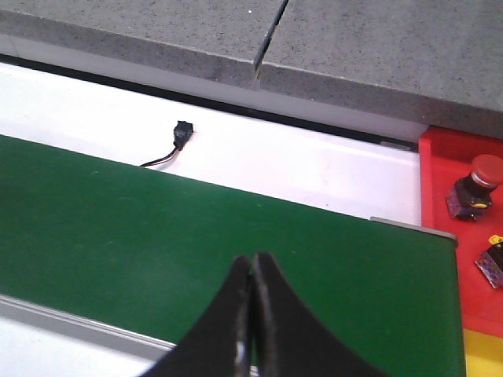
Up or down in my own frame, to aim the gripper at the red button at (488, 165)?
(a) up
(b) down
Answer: b
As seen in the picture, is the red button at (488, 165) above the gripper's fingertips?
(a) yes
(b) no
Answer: a
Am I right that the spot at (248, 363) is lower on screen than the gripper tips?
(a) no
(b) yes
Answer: b
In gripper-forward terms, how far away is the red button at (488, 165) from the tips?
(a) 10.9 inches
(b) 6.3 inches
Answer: a
